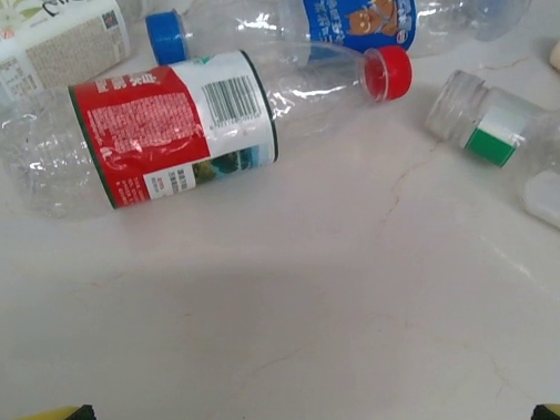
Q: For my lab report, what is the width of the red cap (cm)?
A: around 2.8 cm
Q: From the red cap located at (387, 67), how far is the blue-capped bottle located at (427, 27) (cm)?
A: around 8.4 cm
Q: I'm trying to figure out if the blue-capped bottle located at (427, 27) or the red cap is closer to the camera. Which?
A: the red cap
